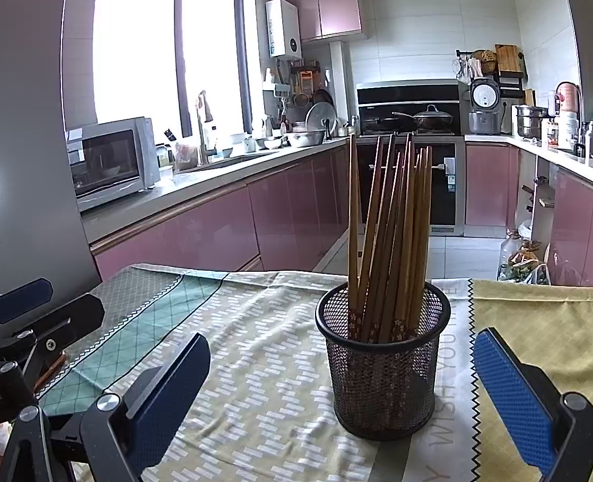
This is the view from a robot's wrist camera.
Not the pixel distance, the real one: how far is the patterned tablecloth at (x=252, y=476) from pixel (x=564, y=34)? Approx. 2.246m
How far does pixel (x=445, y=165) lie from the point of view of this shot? Approx. 2.172m
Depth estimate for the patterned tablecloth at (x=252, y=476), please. Approx. 0.187m
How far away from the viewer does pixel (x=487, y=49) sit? Approx. 2.111m
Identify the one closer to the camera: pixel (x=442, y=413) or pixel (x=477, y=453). Pixel (x=477, y=453)
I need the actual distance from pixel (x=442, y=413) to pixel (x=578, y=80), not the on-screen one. Approx. 1.881m
